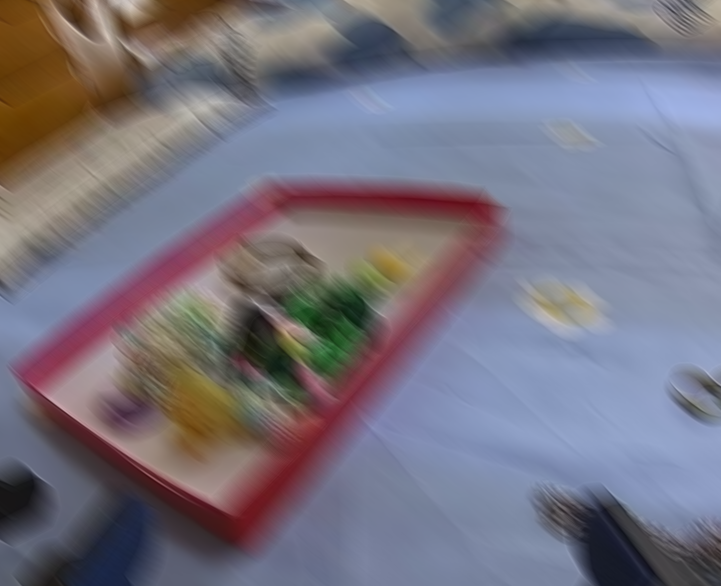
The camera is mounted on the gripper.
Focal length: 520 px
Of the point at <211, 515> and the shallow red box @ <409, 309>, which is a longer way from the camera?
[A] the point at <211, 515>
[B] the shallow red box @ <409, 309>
B

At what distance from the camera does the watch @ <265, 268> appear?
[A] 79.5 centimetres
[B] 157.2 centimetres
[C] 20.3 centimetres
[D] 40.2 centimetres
D

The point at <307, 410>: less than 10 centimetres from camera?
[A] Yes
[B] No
B

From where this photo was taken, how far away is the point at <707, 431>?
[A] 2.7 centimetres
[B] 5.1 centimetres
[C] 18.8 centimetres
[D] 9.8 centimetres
C

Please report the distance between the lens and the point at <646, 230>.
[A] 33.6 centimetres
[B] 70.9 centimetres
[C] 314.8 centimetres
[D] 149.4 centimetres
A

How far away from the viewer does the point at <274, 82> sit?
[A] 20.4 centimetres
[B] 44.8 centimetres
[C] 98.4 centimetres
C

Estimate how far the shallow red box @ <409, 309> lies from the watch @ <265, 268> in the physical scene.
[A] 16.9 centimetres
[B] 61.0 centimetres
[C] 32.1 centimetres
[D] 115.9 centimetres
A

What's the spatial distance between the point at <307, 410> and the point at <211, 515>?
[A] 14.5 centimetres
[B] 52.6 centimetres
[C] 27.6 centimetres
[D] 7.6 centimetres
D

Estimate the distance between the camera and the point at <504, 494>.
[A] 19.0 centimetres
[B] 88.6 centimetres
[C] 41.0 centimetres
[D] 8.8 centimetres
A

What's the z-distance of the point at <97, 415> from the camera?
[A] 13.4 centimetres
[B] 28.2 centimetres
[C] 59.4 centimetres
B

